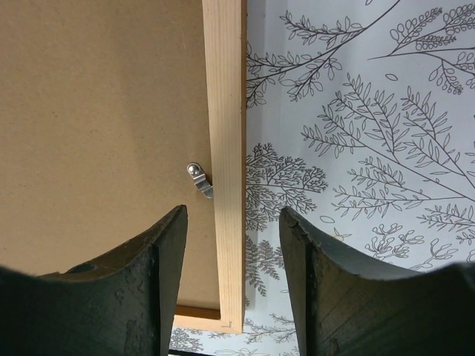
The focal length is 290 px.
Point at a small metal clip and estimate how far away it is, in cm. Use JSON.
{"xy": [194, 168], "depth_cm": 16.4}
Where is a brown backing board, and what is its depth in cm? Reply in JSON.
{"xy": [105, 126], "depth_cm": 16.1}
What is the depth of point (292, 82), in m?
0.14
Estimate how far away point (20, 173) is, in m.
0.19
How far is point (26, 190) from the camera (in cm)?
19.4
